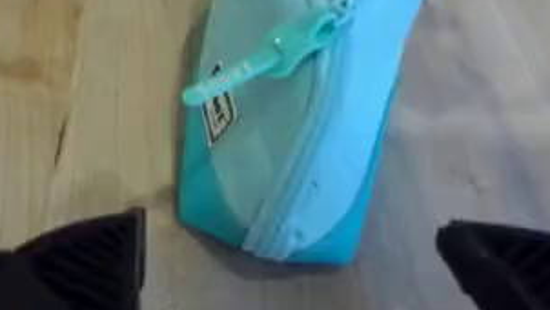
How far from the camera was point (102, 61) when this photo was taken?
12.89 inches

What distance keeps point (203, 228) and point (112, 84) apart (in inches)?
3.69

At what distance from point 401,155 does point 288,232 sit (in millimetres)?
126

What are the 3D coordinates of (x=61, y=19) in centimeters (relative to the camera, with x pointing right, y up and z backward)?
(-11.2, 7.2, -33.8)

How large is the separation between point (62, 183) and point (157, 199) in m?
0.041

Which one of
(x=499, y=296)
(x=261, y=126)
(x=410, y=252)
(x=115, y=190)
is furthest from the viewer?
(x=410, y=252)

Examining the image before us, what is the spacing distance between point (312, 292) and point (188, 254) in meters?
0.054

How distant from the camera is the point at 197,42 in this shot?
363mm

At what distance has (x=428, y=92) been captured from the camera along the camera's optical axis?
40.5cm

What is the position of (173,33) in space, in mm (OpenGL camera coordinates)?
(-55, 67, -361)

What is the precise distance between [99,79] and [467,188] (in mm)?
193

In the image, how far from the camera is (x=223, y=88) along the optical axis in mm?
225

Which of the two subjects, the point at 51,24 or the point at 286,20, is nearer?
the point at 286,20

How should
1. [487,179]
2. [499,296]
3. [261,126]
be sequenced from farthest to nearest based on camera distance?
[487,179], [261,126], [499,296]

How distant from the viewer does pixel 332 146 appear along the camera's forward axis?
245 mm

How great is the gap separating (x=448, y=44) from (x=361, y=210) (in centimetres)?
19.4

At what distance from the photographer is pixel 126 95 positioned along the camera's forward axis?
31.7 cm

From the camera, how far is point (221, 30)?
29.0 centimetres

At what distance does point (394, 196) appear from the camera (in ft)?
1.101

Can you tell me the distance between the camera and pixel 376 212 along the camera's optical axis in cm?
32.5

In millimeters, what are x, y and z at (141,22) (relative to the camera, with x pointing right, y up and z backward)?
(-73, 73, -358)

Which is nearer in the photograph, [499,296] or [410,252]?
[499,296]

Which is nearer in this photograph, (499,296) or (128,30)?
(499,296)
